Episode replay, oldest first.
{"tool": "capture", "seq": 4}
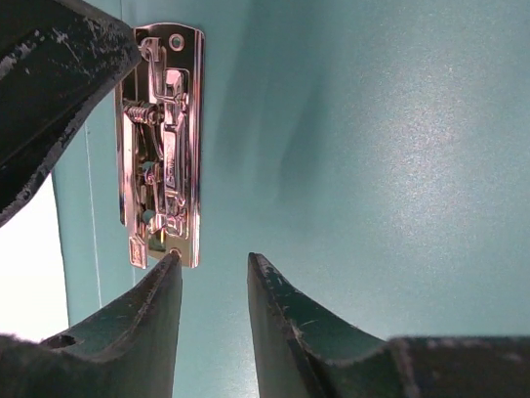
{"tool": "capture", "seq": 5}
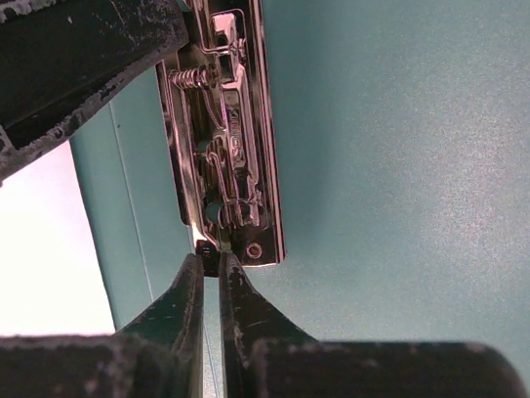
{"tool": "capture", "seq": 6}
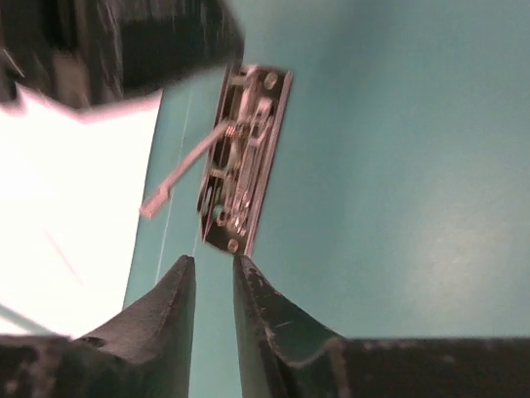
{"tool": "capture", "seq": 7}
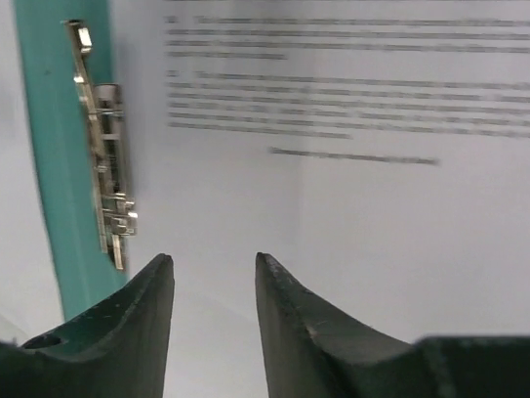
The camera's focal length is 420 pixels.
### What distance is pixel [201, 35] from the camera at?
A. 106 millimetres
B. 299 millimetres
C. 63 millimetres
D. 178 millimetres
D.

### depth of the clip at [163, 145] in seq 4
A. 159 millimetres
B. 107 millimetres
A.

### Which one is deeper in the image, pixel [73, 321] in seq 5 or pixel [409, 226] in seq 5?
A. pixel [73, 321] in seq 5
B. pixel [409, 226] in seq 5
A.

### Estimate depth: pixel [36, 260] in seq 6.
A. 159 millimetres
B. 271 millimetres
B.

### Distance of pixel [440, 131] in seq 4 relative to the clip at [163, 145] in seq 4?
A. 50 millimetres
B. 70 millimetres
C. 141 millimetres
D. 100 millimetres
D.

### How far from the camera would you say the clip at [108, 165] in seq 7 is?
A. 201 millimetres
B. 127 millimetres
A.

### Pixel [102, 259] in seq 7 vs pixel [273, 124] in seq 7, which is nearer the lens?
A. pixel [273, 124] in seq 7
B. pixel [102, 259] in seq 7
A.

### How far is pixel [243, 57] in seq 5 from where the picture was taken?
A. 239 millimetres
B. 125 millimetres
B.

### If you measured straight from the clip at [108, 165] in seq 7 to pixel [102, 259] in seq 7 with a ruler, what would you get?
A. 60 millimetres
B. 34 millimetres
A.

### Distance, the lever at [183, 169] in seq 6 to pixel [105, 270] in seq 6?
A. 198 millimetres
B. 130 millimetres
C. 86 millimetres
C.

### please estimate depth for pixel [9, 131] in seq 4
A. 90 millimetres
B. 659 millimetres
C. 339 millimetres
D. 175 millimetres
A.

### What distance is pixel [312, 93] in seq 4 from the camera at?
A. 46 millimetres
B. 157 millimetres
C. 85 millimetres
B.

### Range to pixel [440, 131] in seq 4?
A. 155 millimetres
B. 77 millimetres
A.

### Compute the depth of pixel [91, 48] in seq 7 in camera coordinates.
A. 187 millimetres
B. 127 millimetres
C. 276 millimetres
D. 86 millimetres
A.

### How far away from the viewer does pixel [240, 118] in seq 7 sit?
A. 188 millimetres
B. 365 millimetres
A.

